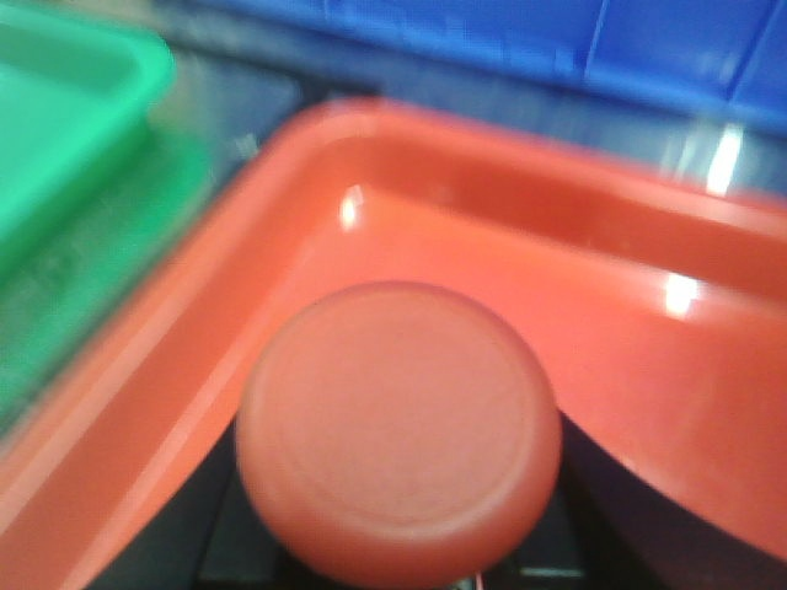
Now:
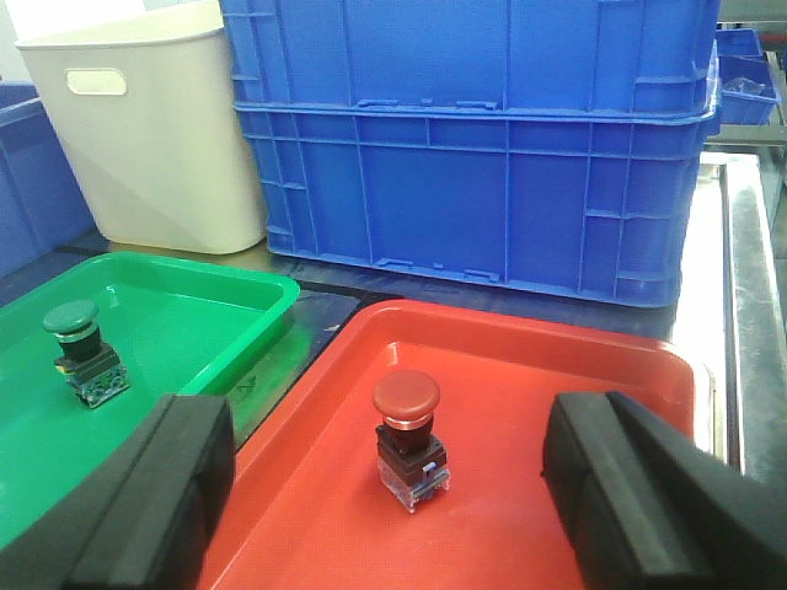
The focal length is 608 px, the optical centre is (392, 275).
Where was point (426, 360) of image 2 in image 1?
[425, 241]
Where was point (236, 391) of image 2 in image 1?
[36, 285]
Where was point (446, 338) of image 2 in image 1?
[471, 199]
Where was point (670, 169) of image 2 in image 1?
out of view
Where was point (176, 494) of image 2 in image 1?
out of view
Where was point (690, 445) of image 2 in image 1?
out of view
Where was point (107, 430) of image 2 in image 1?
out of view
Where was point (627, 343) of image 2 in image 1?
out of view
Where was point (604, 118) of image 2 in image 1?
out of view
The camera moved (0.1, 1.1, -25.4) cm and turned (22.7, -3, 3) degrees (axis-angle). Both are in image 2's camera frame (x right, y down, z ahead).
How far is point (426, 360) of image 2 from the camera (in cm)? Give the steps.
Match in image 1: (425, 241)
Lens distortion: small
Corrected for the turn = (425, 241) rotated by (-22.7, 3, -3) degrees = (465, 488)
Parallax in y = 488 − 360 = 128 px
Pixels from centre = 488 − 275 = 213 px
Depth = (focal length × move down − pixels from centre × move ahead) / parallax = (608 × 1.1 − 213 × (-25.4)) / 128 = (668.8 − (-5410.2)) / 128 = 6079 / 128 = 47.5 cm
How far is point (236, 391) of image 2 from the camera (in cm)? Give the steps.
Match in image 1: (36, 285)
Lens distortion: small
Corrected for the turn = (36, 285) rotated by (-22.7, 3, -3) degrees = (54, 557)
Parallax in x = 54 − 236 = -182 px
Pixels from centre = 54 − 392 = -338 px
Depth = (focal length × move right − pixels from centre × move ahead) / parallax = (608 × 0.1 − (-338) × (-25.4)) / (-182) = (60.8 − 8585.2) / (-182) = -8524.4 / (-182) = 46.8 cm
